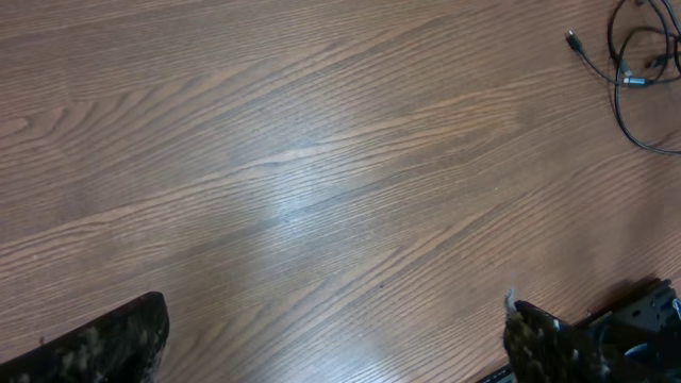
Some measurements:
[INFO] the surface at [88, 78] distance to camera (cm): 38.6
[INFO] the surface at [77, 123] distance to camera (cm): 37.9
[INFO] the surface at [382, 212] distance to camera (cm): 45.0
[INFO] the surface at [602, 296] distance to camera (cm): 51.6
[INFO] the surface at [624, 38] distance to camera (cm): 57.8
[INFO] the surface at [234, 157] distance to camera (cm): 41.4
